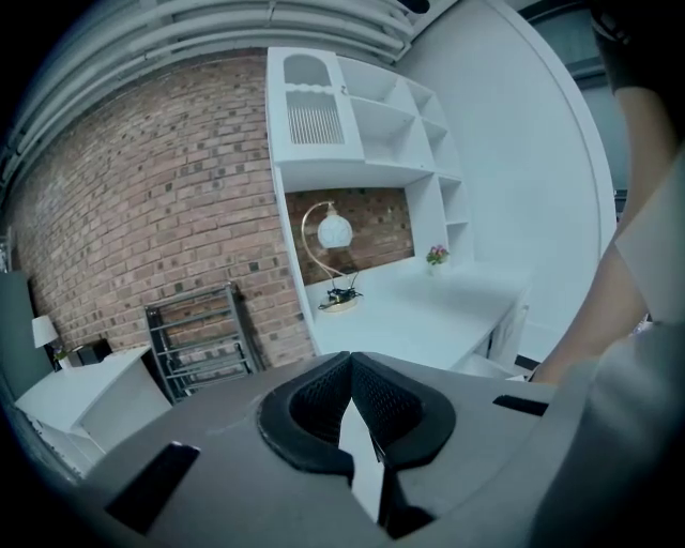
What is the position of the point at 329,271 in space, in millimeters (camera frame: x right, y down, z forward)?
(-77, -13, 802)

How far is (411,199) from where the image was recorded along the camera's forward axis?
81.3cm

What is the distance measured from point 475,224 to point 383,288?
70.9 cm

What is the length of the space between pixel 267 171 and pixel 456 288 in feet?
3.17

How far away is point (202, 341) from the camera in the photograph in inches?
23.18

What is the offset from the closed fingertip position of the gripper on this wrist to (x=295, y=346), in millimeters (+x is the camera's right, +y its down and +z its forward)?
(-261, 324, 674)

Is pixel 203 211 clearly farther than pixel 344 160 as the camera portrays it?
Yes

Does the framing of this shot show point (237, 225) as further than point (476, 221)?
No

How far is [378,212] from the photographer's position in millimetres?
881

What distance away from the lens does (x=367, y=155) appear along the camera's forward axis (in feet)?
2.42

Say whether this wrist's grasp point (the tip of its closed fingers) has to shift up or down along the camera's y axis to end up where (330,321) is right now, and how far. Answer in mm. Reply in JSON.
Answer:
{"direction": "down", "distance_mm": 102}

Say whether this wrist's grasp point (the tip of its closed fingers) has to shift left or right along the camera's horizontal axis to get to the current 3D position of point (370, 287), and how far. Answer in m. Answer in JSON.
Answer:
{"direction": "right", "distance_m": 0.104}

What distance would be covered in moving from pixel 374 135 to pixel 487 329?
1005mm

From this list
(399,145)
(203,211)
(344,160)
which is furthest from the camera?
(399,145)

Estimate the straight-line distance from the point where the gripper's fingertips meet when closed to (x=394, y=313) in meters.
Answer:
0.43

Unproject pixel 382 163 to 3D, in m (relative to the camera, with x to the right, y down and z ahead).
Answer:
(0.141, -0.412, 0.524)

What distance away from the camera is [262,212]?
0.65 meters

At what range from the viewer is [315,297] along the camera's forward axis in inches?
25.76

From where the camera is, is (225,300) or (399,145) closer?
(225,300)

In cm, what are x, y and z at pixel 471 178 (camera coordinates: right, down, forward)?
(74.1, -56.1, 72.0)

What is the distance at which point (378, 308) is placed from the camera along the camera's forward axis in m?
0.54

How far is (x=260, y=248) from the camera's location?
67.1cm

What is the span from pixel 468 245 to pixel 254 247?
1144mm

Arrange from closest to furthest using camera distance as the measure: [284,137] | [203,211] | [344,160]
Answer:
1. [284,137]
2. [344,160]
3. [203,211]

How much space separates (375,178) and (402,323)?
61.8 centimetres

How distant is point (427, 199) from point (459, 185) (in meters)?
0.27

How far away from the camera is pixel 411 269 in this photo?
0.81 metres
